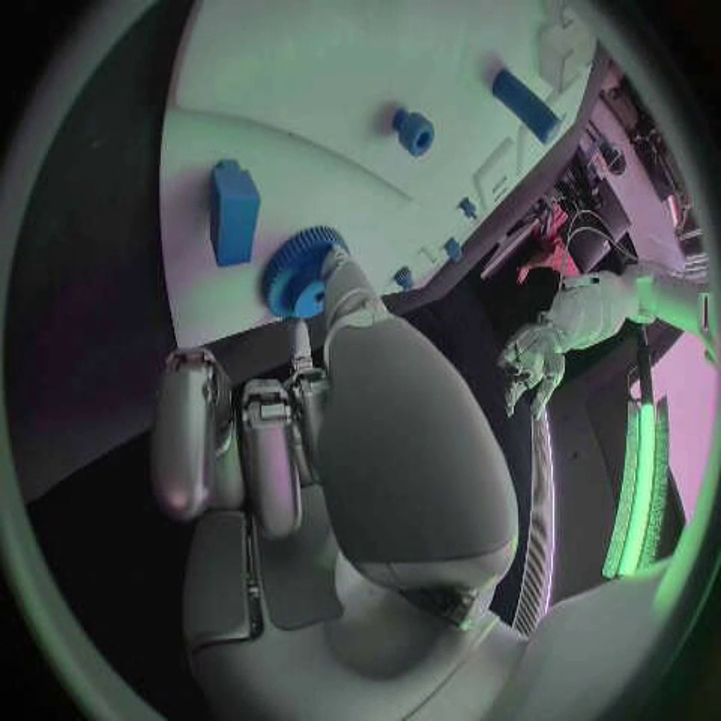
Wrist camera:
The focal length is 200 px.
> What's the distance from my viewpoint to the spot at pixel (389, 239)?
Its depth is about 6.5 inches.
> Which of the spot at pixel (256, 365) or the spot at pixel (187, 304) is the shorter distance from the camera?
The spot at pixel (187, 304).
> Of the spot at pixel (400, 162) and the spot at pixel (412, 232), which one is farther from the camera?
The spot at pixel (412, 232) is further away.
